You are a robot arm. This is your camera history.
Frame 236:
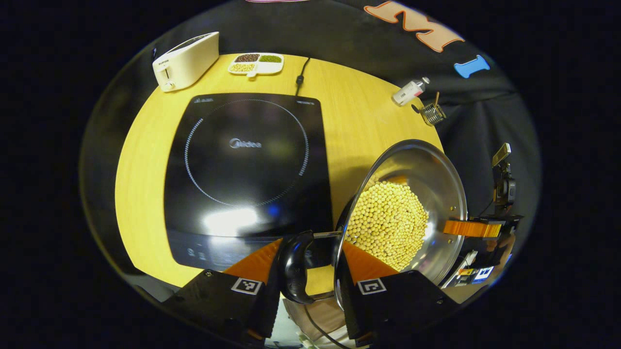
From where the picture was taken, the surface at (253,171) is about 198mm away.
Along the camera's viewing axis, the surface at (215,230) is 163mm out.
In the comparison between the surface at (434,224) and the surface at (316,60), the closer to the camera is the surface at (434,224).
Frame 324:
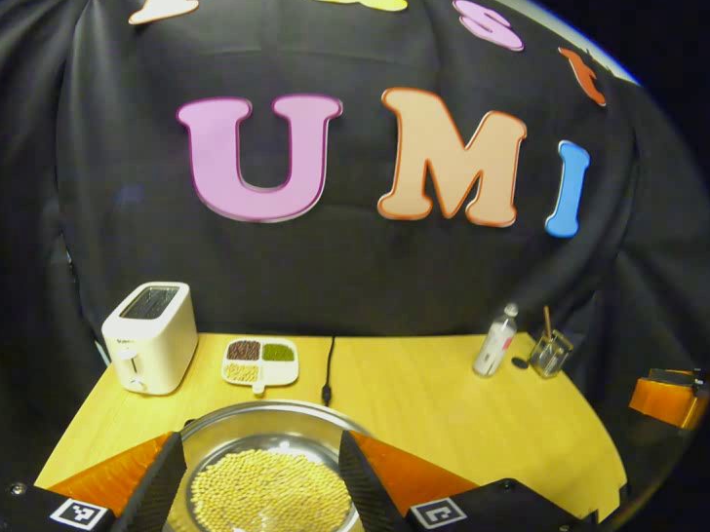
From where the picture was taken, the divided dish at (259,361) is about 554mm away.
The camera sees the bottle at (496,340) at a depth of 574mm.
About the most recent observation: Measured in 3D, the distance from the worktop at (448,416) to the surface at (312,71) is 718mm.
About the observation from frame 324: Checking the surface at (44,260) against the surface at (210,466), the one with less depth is the surface at (210,466).
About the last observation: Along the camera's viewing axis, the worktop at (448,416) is 465mm out.
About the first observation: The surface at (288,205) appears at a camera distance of 201mm.
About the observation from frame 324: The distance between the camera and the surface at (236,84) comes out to 463mm.
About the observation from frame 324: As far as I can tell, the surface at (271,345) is 612mm from the camera.
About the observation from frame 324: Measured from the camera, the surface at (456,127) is 537mm away.
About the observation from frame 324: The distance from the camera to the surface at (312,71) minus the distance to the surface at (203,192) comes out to -75mm.
